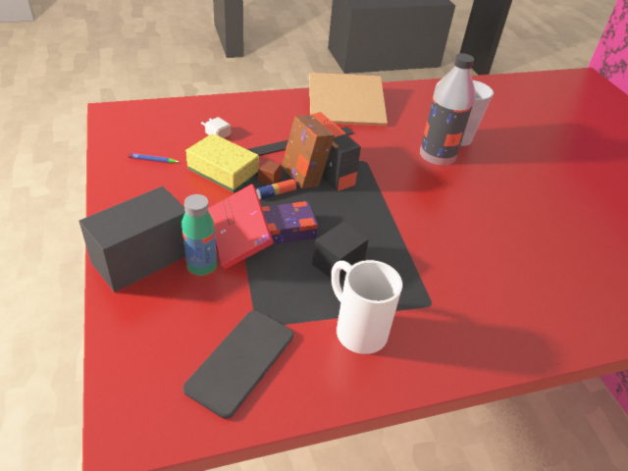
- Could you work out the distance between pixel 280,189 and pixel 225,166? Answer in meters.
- 0.097 m.
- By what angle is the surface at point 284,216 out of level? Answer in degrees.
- 0°.
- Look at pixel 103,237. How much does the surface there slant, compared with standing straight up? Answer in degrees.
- 90°.
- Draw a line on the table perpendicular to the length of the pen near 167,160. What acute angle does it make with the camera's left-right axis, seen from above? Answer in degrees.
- 88°.
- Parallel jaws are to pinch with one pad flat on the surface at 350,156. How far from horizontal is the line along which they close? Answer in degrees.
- 1°.
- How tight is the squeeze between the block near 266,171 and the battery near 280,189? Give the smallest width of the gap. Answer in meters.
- 0.008 m.
